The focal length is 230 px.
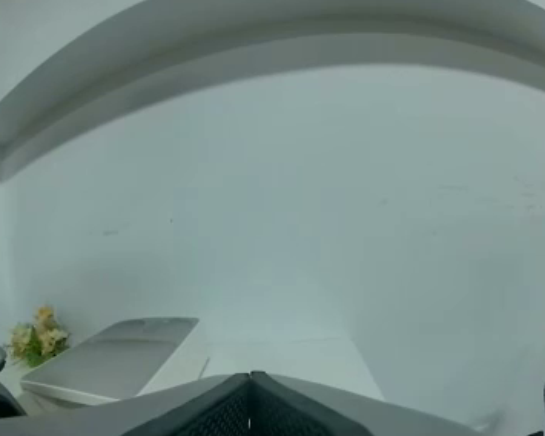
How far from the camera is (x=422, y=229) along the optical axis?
42.5 cm

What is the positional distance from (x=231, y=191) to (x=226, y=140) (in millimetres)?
107

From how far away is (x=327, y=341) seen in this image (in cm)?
41.3

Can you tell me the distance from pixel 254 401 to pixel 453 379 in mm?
603

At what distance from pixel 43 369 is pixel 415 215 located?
67.2 centimetres

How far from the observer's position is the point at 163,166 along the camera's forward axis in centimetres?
48.1

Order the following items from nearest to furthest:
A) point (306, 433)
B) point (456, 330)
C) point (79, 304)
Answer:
point (306, 433)
point (456, 330)
point (79, 304)

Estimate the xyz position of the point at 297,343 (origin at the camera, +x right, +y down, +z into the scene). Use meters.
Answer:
(0.053, 0.247, 0.419)

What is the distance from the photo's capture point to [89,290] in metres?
0.478

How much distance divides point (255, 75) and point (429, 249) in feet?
1.646

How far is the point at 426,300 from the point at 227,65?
2.135 feet

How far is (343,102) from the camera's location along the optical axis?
45.7cm

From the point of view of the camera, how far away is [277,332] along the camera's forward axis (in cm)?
43.3

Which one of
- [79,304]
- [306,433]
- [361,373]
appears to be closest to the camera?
[306,433]

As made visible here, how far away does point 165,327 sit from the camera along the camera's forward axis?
34.8cm

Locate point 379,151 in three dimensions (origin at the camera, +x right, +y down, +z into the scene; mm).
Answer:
(210, -135, 444)

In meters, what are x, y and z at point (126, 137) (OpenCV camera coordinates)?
(-0.343, -0.207, 0.496)

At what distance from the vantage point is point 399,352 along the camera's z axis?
1.335ft

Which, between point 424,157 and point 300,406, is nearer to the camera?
point 300,406

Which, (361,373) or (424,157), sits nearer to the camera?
(361,373)

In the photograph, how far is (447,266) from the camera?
41.4 cm

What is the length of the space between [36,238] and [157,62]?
2.047ft

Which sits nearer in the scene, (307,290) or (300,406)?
(300,406)
